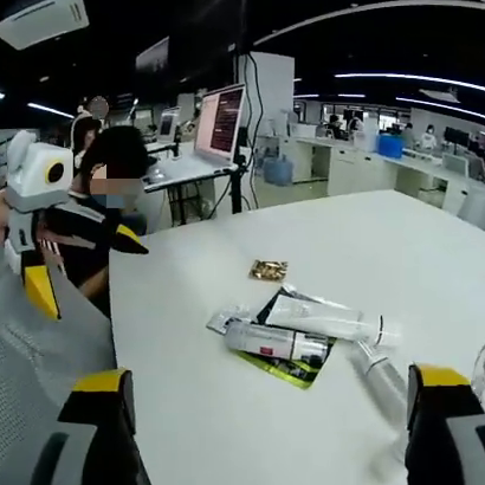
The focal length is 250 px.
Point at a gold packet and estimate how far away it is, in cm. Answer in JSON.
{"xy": [263, 270], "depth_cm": 45.6}
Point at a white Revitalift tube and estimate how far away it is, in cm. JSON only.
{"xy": [344, 323], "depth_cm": 30.8}
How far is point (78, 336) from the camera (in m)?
0.239
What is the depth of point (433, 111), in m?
4.041
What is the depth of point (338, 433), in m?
0.203
